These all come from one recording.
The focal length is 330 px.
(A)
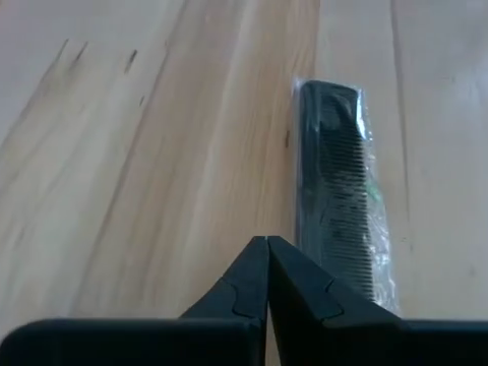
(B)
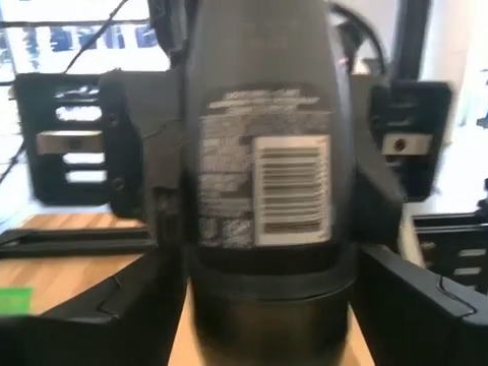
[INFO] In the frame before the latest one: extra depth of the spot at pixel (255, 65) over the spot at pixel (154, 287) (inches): 2.2
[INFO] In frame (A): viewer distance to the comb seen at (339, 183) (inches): 5.5
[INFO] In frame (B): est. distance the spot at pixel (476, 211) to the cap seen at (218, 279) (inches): 30.3
